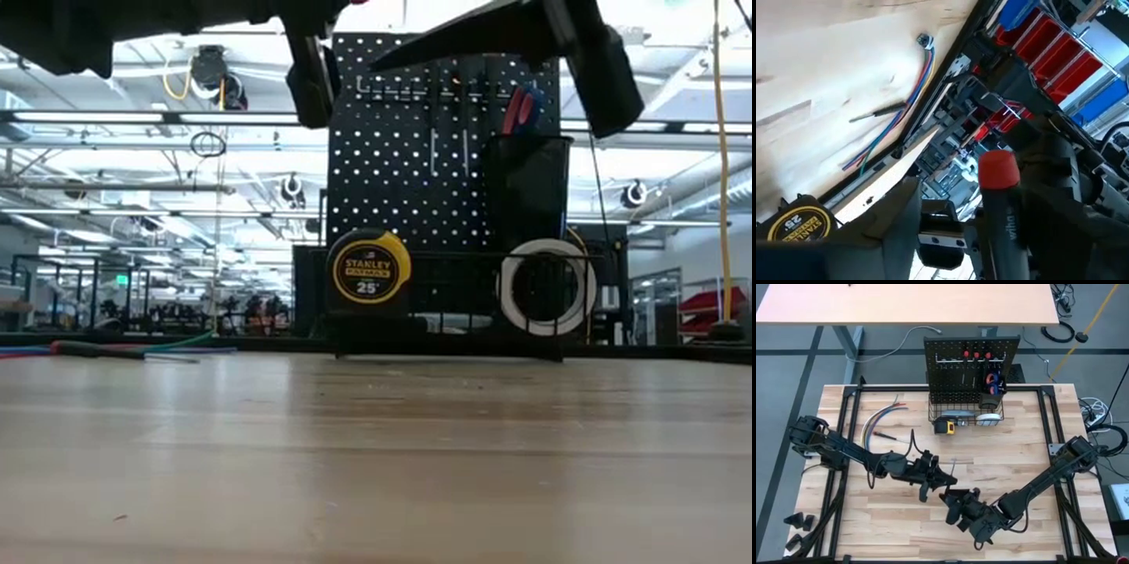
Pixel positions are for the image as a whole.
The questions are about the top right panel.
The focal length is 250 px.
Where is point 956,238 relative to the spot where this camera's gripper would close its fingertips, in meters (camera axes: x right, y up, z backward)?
(0.000, -0.050, -0.066)

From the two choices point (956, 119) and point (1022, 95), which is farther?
point (956, 119)

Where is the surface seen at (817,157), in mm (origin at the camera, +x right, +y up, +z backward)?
(-201, -28, -403)

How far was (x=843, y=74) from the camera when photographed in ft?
0.943

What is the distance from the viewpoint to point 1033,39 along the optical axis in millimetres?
3183

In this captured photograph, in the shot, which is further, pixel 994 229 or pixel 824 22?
pixel 824 22

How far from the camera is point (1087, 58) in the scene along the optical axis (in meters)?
3.057

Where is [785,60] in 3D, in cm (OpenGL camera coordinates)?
(-13.0, 6.6, -20.7)

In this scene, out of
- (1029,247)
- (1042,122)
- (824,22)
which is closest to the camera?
(1029,247)

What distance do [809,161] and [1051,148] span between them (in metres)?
0.345

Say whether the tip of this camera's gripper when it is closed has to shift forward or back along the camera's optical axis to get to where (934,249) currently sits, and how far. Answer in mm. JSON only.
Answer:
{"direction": "forward", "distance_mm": 79}

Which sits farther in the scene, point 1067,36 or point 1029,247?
point 1067,36

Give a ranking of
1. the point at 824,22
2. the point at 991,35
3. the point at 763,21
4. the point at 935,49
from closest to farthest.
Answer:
the point at 763,21 → the point at 824,22 → the point at 935,49 → the point at 991,35

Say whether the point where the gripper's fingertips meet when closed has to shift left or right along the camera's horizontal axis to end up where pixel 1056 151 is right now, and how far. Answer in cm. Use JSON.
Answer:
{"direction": "right", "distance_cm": 9.0}

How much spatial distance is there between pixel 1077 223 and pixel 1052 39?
11.597ft

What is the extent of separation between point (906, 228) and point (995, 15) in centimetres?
51.4

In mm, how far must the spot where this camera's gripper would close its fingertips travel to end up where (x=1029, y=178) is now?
100

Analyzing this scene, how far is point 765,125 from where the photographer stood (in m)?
0.248

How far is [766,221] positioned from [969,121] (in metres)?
4.329

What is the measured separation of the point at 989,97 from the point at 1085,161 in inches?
151.85

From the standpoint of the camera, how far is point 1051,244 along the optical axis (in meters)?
0.071

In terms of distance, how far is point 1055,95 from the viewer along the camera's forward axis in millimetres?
3392

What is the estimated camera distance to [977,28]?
19.18 inches

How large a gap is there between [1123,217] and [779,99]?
33.1 cm

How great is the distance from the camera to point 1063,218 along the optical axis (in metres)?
0.068

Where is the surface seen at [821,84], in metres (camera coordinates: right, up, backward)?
(-0.131, 0.060, -0.269)

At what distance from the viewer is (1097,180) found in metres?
0.236
